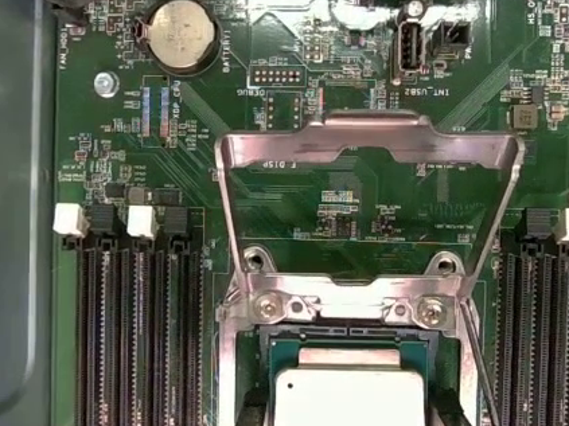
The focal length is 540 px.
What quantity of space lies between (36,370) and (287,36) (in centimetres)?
12.3

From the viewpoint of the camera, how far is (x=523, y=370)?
153mm

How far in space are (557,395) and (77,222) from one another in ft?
0.469

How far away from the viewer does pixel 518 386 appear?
0.153 meters

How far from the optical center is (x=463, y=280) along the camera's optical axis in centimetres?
15.2

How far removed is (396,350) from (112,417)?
0.087m

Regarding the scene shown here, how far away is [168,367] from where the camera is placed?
160mm

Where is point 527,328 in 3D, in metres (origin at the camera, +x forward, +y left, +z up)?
(0.153, -0.070, -0.033)

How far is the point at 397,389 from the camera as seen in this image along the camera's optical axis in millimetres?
149

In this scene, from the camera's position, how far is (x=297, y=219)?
0.517 ft

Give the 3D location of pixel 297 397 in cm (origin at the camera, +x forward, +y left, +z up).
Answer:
(15.1, -0.4, -5.2)

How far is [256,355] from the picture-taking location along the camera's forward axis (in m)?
0.159

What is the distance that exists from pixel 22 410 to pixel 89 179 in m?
0.069

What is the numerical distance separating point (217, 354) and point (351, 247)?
0.166ft

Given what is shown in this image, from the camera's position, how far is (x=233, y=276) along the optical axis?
159mm

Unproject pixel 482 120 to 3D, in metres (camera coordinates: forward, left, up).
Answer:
(0.153, -0.057, 0.027)

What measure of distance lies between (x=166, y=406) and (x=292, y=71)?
0.106 m

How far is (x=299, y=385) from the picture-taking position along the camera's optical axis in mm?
151
